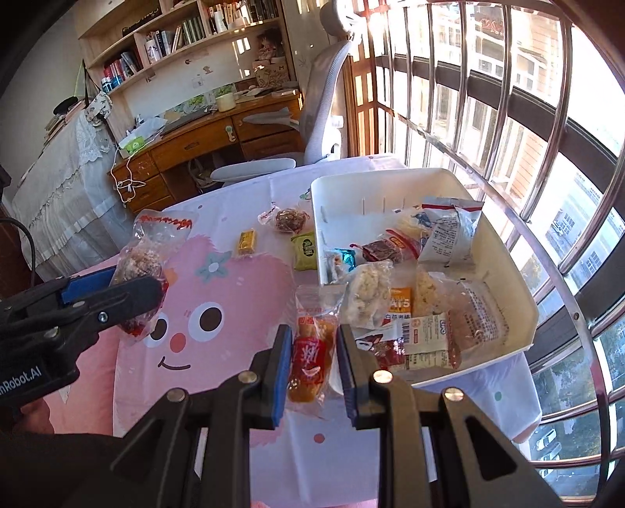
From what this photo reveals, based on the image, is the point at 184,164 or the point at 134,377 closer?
the point at 134,377

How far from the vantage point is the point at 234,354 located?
0.987ft

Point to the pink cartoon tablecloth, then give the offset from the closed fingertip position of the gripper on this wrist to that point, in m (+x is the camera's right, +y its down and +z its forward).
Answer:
[219, 296], offset (-0.152, 0.008, 0.233)

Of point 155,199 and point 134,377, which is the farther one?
point 155,199

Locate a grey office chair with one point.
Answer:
(312, 117)

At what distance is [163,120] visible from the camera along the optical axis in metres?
1.135

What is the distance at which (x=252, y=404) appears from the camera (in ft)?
0.223

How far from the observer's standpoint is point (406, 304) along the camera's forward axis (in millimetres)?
284

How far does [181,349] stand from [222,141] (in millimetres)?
1055

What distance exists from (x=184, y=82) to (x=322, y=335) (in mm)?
1784

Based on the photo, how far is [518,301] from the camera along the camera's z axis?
0.683ft

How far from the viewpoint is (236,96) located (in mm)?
1114

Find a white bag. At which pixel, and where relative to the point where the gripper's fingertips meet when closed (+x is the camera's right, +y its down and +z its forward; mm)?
(449, 234), offset (174, -82, 142)

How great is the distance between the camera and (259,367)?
0.279ft

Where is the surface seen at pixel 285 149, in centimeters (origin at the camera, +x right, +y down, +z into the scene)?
(-14.3, -61.1, 110.7)

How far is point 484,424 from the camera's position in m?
0.046

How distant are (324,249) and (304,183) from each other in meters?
0.215

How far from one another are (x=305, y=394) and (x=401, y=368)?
0.515 feet

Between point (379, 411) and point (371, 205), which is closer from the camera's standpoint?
point (379, 411)

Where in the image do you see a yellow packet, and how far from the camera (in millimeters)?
[247, 241], 398 millimeters

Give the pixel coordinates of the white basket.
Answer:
(519,296)

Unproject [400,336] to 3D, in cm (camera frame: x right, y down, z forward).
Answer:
(9.5, 7.2, 23.9)

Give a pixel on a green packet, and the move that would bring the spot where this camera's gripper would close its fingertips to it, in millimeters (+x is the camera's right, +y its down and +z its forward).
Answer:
[305, 250], offset (-14, -66, 239)
